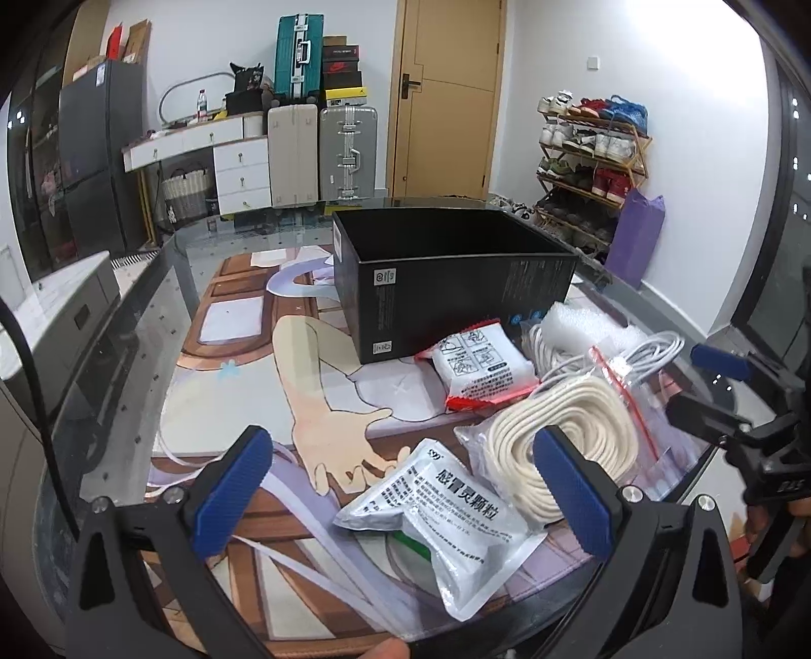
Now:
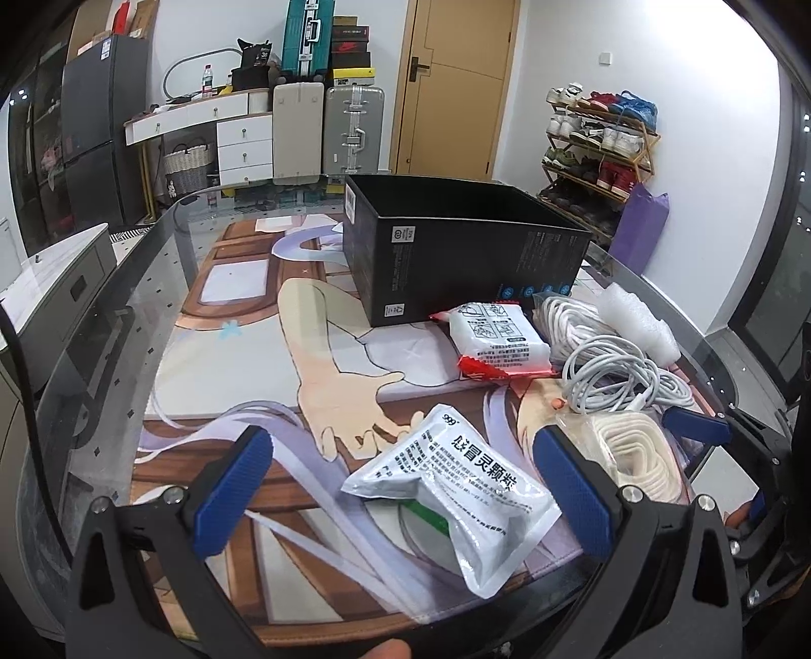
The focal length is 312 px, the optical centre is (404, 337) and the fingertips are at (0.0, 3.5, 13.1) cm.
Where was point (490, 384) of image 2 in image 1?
[475, 416]
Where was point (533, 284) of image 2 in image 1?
[521, 311]
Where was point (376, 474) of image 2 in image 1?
[364, 509]
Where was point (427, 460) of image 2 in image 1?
[412, 494]
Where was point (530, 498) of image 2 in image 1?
[511, 526]
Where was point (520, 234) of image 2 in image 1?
[503, 266]
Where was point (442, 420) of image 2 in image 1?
[427, 455]
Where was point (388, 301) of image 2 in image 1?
[375, 339]
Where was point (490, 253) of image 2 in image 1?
[472, 287]
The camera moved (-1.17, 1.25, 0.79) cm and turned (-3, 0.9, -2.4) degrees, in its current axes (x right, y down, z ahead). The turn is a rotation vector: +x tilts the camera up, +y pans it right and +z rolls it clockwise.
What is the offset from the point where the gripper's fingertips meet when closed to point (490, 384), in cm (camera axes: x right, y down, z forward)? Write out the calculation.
Same point in image 1: (475, 416)
Lens distortion: small
With the camera's turn undone = (475, 416) rotated by (3, -0.9, 2.4) degrees = (466, 401)
Parallax in x = 466 − 490 = -24 px
Pixels from centre = 466 − 404 = 62 px
Depth = (focal length × move right − pixels from centre × move ahead) / parallax = (312 × (-1.17) − 62 × 0.79) / (-24) = (-365.04 − 48.98) / (-24) = -414.02 / (-24) = 17.3 cm
Right of the camera ≈ 4.9 cm
Down from the camera ≈ 2.7 cm
From the fingertips = (right, down, depth) − fingertips = (4.9, 2.7, 17.3) − (0.0, 3.5, 13.1) = (4.9, -0.8, 4.2) cm
Between the fingers? no
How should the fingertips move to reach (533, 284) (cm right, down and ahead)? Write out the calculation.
Same point in image 1: (521, 311)
Lens distortion: too large to triangulate
Depth by eye ≈ 22.6 cm
Right of the camera ≈ 10.1 cm
Down from the camera ≈ -4.2 cm
From the fingertips = (right, down, depth) − fingertips = (10.1, -4.2, 22.6) − (0.0, 3.5, 13.1) = (10.1, -7.7, 9.5) cm
Between the fingers? no
